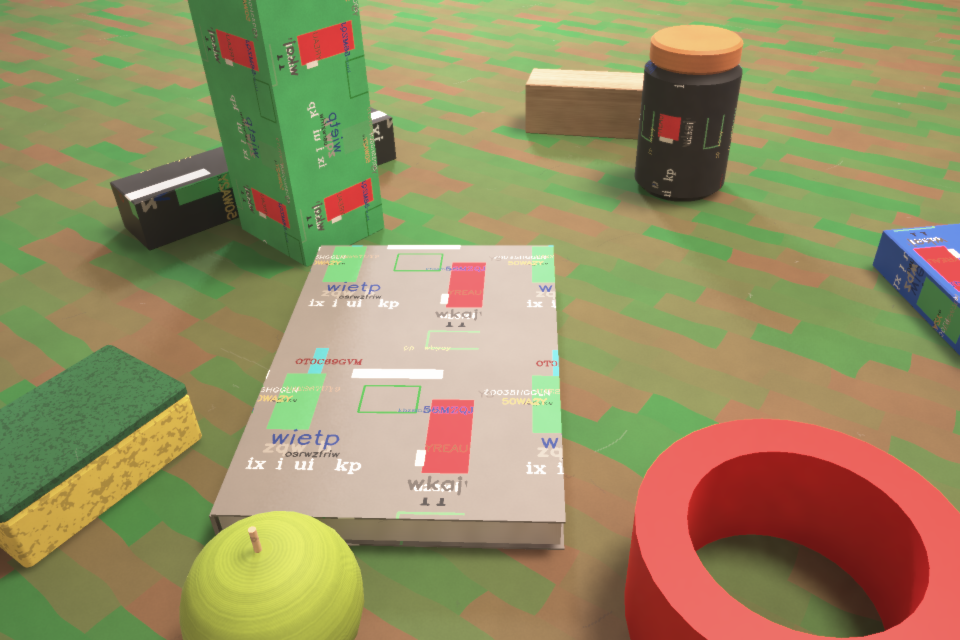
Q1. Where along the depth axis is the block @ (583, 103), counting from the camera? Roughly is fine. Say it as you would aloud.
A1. Twenty-five inches.

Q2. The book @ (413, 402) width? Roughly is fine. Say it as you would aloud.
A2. Six inches.

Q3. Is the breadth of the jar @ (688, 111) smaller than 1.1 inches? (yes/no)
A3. No.

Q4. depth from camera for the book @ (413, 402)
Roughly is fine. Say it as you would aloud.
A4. Fifteen inches.

